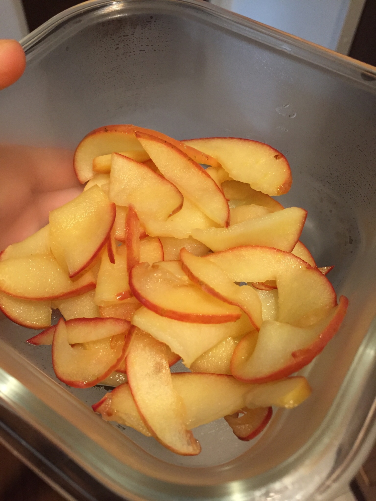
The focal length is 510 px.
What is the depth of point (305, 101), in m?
0.273
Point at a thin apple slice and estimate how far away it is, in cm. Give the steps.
Location: (158, 394)
Edges: (132, 331), (183, 455)
Size in pixels = √((183 - 132)² + (455 - 331)²) = 134 px
Physical size ≈ 5.3 cm
Depth = focal length × physical size / size in pixels = 510 × 5.3 / 134 = 20.2 cm
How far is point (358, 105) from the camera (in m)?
0.256
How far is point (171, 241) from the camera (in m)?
0.247
